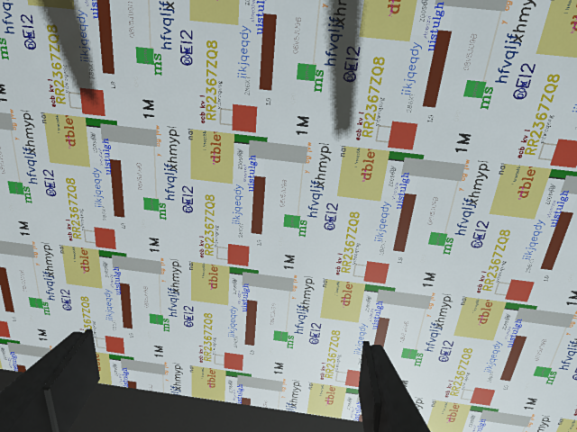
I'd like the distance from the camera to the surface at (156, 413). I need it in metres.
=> About 0.216 metres.
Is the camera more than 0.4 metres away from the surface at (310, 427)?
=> No.
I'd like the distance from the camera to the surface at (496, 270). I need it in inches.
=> About 6.6 inches.
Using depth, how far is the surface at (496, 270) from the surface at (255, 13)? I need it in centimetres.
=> About 12.1 centimetres.
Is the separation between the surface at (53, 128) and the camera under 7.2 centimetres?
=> No.
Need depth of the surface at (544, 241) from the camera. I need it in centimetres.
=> About 16.1 centimetres.
